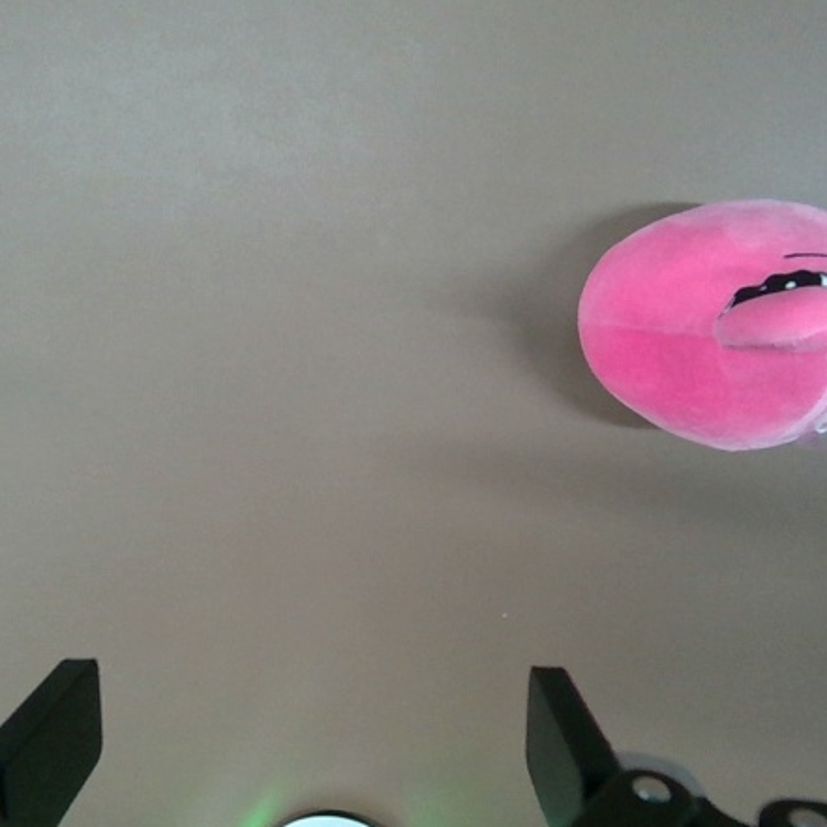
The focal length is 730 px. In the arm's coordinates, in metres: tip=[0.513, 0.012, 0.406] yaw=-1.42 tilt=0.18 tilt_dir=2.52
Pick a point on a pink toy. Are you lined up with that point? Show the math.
Pink toy: at (743, 321)
Spot straight below the gripper: (412, 403)
Offset right in the image ~ 0.170 m
Offset up in the image ~ 0.071 m
Image right, in the arm's axes = (cos(yaw), sin(yaw)) = (cos(-1.42), sin(-1.42)) = (0.150, -0.989)
Image up, in the arm's axes = (-sin(yaw), cos(yaw)) = (0.989, 0.150)
Move = offset right * image right + offset up * image up = 0.170 * (0.150, -0.989) + 0.071 * (0.989, 0.150) = (0.096, -0.157) m
Target = tip + move = (0.513, 0.012) + (0.096, -0.157) = (0.609, -0.145) m
Length of the move = sqrt(0.096**2 + (-0.157)**2) = 0.184 m
Lined up (within 0.02 m)? 0.184 >= 0.02, so no
